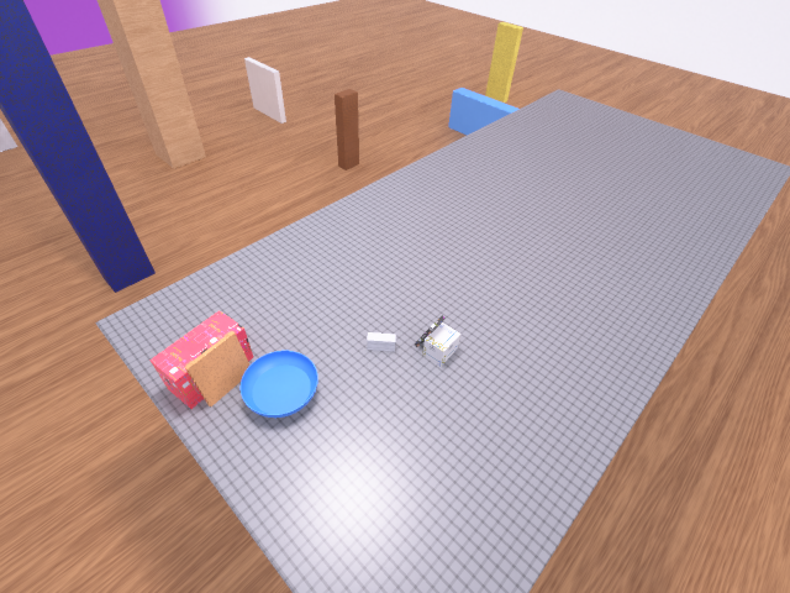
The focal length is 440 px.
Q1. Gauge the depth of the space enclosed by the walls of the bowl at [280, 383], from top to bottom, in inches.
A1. 1

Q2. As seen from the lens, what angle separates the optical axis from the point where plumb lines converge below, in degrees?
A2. 44

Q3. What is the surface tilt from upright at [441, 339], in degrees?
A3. 90

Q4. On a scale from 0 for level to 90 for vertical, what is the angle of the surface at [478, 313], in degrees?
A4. 0

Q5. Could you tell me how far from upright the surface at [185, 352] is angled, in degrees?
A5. 90

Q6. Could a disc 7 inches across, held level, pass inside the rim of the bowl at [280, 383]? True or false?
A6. False

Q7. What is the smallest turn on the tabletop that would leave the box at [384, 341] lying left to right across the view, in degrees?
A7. 3

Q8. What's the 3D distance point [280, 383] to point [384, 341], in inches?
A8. 8

